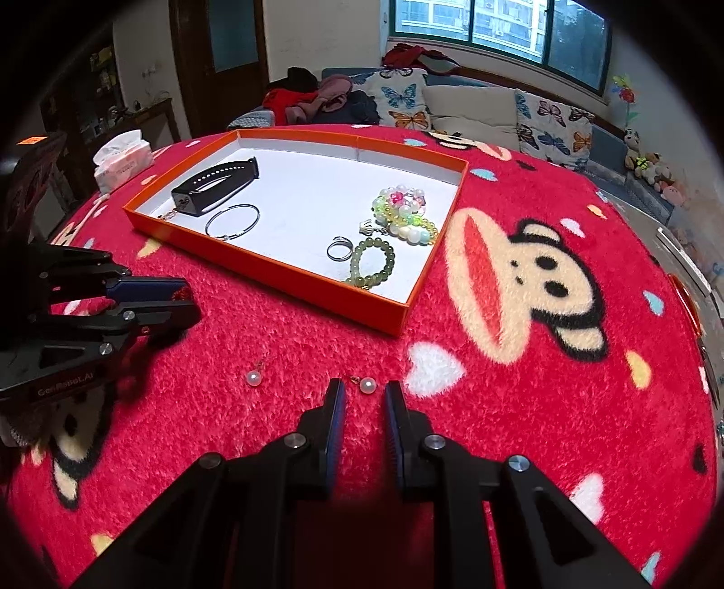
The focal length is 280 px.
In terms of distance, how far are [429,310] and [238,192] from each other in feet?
0.710

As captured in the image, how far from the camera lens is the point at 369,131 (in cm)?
34.9

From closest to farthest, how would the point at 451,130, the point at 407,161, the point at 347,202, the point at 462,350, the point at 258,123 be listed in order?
the point at 462,350
the point at 347,202
the point at 407,161
the point at 258,123
the point at 451,130

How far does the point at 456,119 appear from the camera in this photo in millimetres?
1262

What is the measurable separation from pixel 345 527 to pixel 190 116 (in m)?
2.802

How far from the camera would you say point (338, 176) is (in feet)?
0.819

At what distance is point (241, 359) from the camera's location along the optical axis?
0.141 meters

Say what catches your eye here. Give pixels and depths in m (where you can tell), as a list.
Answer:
- tissue pack (123, 166)
- orange tray (290, 277): 0.144 m

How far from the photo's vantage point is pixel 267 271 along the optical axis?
5.93 inches

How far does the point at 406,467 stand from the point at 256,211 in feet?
0.730

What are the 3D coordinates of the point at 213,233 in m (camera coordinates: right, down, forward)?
(-0.125, -0.067, 0.203)

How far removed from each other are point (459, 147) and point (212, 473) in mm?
420

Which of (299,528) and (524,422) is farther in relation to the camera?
(524,422)

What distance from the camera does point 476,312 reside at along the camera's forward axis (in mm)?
160

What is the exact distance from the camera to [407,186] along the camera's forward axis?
0.785 feet

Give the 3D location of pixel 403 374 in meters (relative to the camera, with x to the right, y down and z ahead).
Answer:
(0.020, 0.030, 0.137)

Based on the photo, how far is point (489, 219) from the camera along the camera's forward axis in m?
0.215

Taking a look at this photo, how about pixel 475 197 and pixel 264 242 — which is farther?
pixel 475 197
